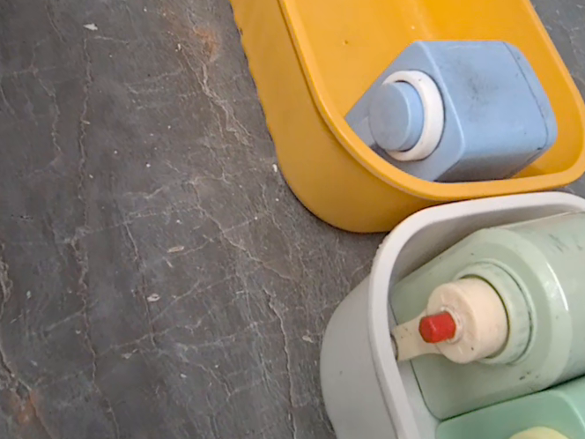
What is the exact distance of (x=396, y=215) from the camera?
25.0cm

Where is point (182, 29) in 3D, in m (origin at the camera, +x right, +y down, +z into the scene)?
(-0.057, -0.092, 0.295)

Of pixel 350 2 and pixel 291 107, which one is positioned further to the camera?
pixel 350 2

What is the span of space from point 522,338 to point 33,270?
6.86 inches

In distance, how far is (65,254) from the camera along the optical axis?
0.23 m

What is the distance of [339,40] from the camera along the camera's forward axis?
13.27 inches

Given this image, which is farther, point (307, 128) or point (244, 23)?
point (244, 23)

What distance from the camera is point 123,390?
0.22 m

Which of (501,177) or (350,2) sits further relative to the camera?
(350,2)

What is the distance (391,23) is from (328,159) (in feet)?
0.54

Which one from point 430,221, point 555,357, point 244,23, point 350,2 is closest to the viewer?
point 555,357

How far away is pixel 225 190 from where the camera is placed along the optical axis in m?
0.27

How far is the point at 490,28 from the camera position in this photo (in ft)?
1.10

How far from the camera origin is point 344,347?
8.68 inches

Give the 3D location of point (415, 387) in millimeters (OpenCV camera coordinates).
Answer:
(53, 67, 265)

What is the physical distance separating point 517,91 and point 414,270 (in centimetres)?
8.4

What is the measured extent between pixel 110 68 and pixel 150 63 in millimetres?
20

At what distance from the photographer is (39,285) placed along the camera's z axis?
21.7cm

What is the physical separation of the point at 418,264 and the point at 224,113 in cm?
11.4

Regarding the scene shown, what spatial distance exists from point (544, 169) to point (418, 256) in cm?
9.9

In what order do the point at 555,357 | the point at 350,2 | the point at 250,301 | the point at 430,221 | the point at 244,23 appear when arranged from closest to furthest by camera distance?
the point at 555,357 < the point at 430,221 < the point at 250,301 < the point at 244,23 < the point at 350,2

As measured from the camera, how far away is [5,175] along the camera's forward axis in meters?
0.23

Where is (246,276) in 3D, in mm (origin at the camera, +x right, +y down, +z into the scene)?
(-20, 21, 255)
